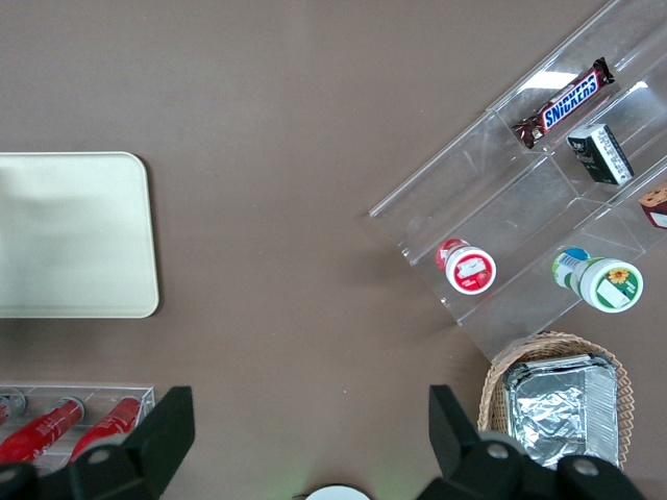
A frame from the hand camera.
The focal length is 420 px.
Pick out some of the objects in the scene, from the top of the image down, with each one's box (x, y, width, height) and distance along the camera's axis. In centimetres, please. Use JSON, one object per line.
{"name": "clear plastic tray", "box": [370, 0, 297, 359], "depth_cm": 60.3}
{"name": "clear plastic bin", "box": [371, 114, 164, 151], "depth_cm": 58.8}
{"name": "red white canister", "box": [436, 239, 61, 56], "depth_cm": 42.4}
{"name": "wicker basket", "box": [477, 331, 157, 137], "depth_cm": 59.6}

